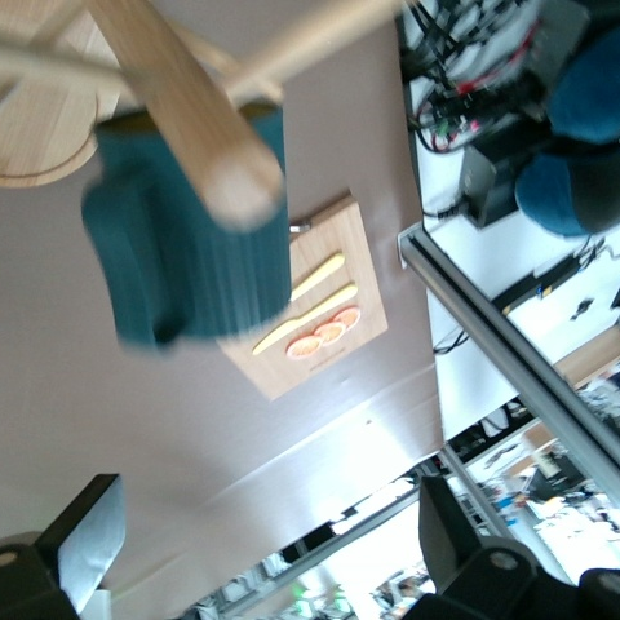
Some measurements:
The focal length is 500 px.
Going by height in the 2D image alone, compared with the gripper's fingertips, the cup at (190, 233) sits higher.
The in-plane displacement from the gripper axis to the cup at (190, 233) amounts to 0.029 m left and 0.090 m up.
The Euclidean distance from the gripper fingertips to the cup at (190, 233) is 0.097 m.
